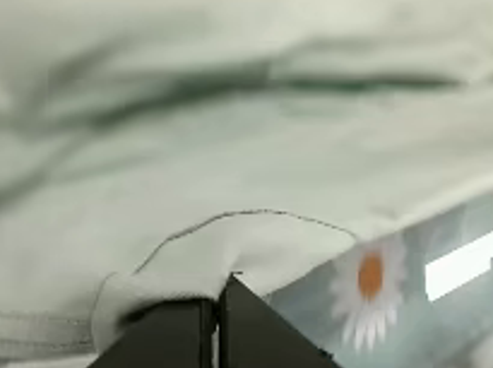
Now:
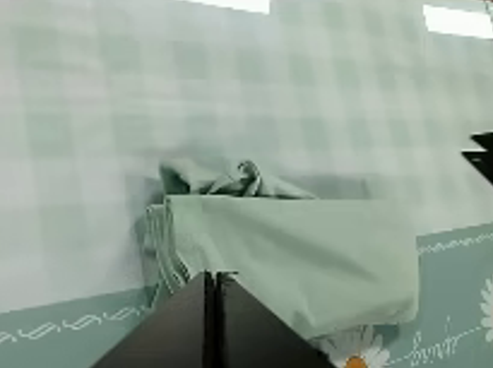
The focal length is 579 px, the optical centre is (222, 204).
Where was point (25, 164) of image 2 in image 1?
out of view
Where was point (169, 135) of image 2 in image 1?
out of view
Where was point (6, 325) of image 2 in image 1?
out of view
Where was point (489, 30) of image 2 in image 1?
out of view
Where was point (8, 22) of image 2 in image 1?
out of view
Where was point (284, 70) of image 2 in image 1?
out of view
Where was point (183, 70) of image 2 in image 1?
out of view
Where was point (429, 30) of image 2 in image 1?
out of view
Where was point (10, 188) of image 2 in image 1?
out of view
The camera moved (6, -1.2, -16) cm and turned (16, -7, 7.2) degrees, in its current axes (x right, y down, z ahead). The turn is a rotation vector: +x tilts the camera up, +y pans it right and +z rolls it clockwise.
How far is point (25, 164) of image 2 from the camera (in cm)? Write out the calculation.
Same point in image 1: out of view, so can't triangulate
Estimated depth ≈ 45.6 cm
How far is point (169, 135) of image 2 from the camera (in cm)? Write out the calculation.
Same point in image 1: out of view, so can't triangulate
Estimated depth ≈ 54.0 cm
